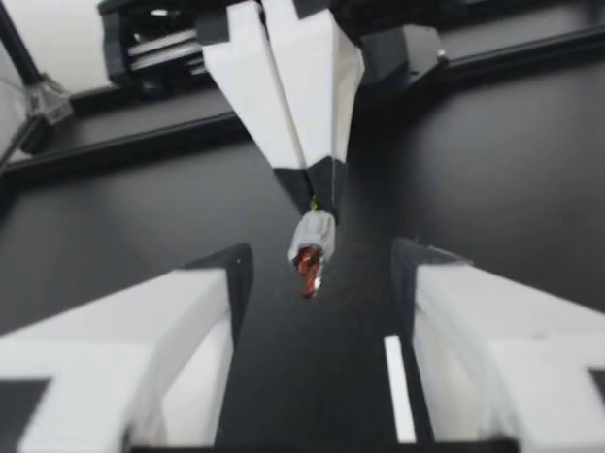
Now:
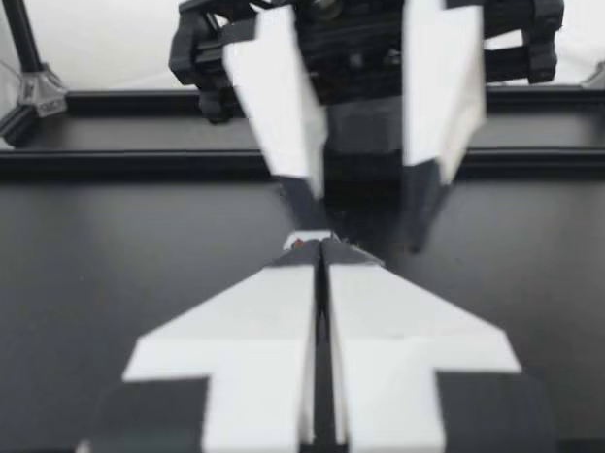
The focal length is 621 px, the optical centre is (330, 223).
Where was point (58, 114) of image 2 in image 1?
[67, 118]
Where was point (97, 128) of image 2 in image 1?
[105, 123]
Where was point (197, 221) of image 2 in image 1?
[211, 183]
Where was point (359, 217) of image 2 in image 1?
[363, 146]
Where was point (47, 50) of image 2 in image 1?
[43, 60]
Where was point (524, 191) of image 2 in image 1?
[520, 87]
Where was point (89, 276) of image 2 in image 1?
[122, 252]
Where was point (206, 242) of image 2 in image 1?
[222, 199]
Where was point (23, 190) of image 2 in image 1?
[48, 192]
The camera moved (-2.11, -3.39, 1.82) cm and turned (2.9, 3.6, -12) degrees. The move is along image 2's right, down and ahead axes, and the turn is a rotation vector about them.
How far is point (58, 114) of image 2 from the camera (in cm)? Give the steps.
Same point in image 1: (67, 118)
Lens distortion: small
Corrected for the turn = (67, 118) rotated by (-2.9, -3.6, 12) degrees = (48, 90)
Parallax in y = 90 - 114 = -24 px
Pixels from centre = 90 - 223 = -133 px
Depth = (focal length * move down - pixels from centre * move ahead) / parallax = (621 * (-3.39) - (-133) * 1.82) / (-24) = (-2105.19 - (-242.06)) / (-24) = -1863.13 / (-24) = 77.6 cm
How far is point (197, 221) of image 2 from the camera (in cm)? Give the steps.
Same point in image 1: (211, 183)
Lens distortion: small
Corrected for the turn = (211, 183) rotated by (-2.9, -3.6, 12) degrees = (179, 186)
Parallax in y = 186 - 221 = -35 px
Pixels from centre = 186 - 223 = -37 px
Depth = (focal length * move down - pixels from centre * move ahead) / parallax = (621 * (-3.39) - (-37) * 1.82) / (-35) = (-2105.19 - (-67.34)) / (-35) = -2037.85 / (-35) = 58.2 cm
